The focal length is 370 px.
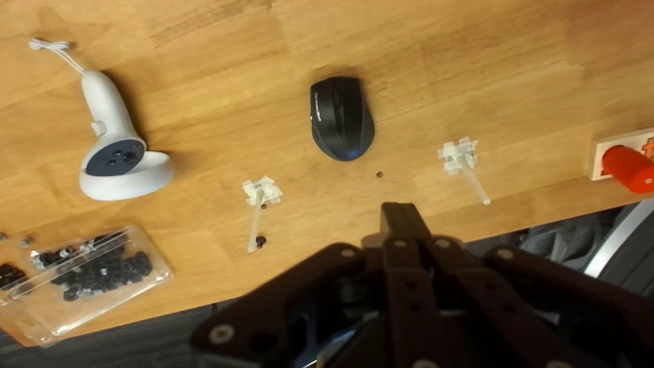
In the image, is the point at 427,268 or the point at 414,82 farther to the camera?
the point at 414,82

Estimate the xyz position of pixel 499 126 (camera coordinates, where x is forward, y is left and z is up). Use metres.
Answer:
(0.444, -0.203, 0.070)

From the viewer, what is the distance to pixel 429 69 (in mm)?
406

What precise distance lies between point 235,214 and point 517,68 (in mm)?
388

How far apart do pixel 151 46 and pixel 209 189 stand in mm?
183

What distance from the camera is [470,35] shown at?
1.270ft

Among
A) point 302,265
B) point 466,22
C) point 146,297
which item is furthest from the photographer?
point 146,297

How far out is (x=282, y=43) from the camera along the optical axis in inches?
15.38

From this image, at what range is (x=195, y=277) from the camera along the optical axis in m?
0.581

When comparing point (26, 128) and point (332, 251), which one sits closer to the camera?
point (332, 251)

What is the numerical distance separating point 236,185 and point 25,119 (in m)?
0.250

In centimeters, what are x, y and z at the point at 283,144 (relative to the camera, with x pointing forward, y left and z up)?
(45.5, 5.5, 5.0)

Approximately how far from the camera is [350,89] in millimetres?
402

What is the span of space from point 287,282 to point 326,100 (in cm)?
32.3

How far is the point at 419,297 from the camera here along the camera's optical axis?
3.64 inches

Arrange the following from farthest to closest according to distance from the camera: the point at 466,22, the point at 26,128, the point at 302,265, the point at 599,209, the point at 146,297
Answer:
the point at 146,297 → the point at 599,209 → the point at 26,128 → the point at 466,22 → the point at 302,265

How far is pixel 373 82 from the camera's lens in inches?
16.27

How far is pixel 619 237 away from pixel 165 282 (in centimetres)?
124.7

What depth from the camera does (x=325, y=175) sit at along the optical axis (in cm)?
47.9

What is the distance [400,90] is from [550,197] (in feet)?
0.856

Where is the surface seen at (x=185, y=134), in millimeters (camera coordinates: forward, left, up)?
(447, 170, 62)

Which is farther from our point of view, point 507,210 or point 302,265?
point 507,210

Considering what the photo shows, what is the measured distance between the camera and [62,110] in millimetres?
430
